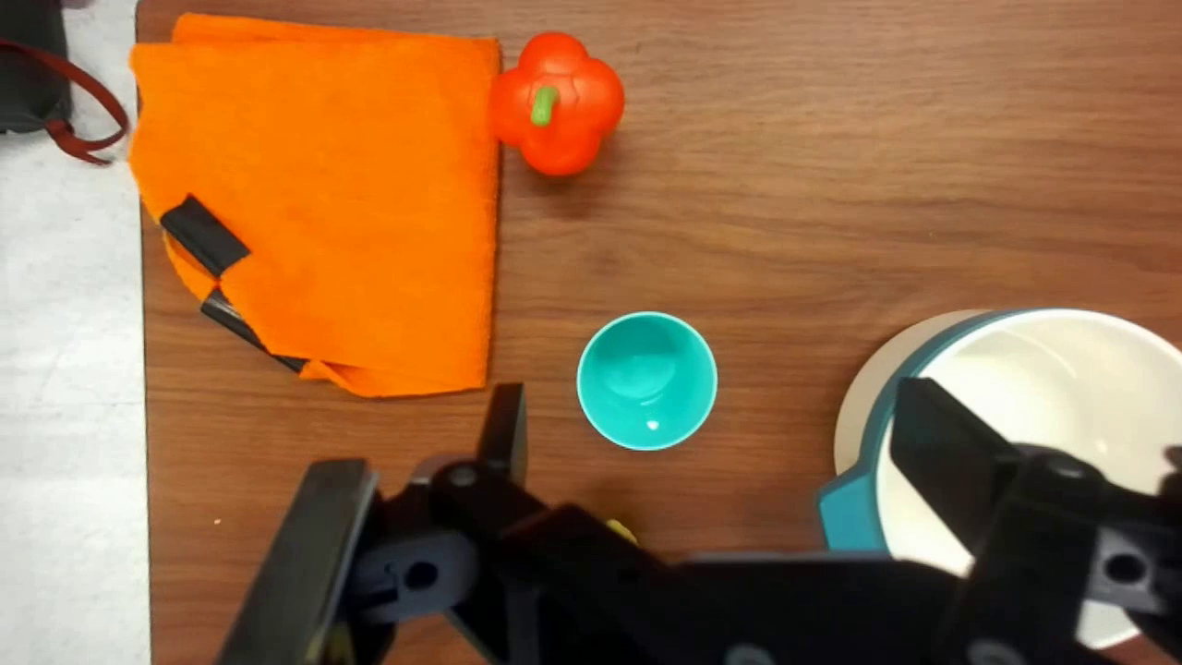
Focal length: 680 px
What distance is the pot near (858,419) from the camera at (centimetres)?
28.1 centimetres

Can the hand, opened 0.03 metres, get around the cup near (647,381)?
No

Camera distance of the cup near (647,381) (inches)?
12.3 inches

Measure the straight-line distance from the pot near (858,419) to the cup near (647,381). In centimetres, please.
9.1 centimetres

